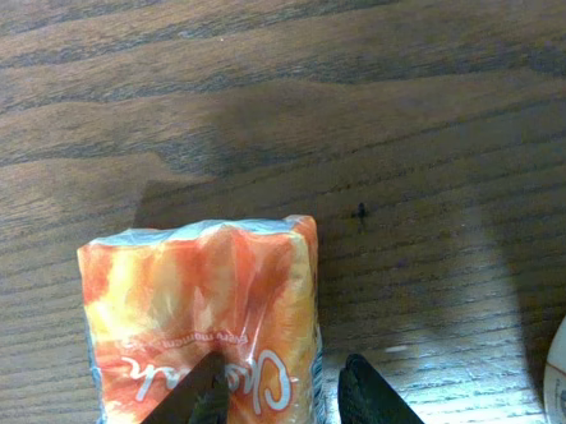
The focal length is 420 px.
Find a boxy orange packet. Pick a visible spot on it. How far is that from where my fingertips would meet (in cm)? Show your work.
Where the fingertips would meet: pixel (275, 377), depth: about 9.5 cm
Boxy orange packet: pixel (201, 287), depth: about 8.4 cm
Forward = object depth - fingertip depth = 8.4 - 9.5 = -1.1 cm
Right of the fingertips: about -1.5 cm
Down from the fingertips: about -2.2 cm
Straight-line distance = sqrt(forward^2 + right^2 + down^2) = sqrt((-1.1)^2 + (-1.5)^2 + (-2.2)^2) = 2.9 cm
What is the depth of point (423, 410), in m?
0.11
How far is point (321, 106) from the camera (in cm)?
10.1
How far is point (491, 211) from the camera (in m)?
0.10
